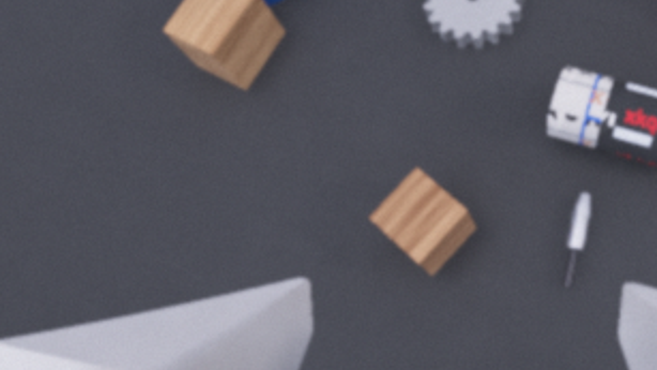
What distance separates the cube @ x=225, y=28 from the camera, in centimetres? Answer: 32.4 centimeters.
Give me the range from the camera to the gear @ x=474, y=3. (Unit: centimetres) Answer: 31.6 centimeters.
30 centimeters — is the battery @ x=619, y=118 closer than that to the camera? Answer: Yep.
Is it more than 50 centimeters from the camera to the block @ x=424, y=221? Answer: Nope.
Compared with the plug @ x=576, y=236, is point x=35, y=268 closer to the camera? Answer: Nope.
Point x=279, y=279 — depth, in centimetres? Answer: 31.5 centimeters.
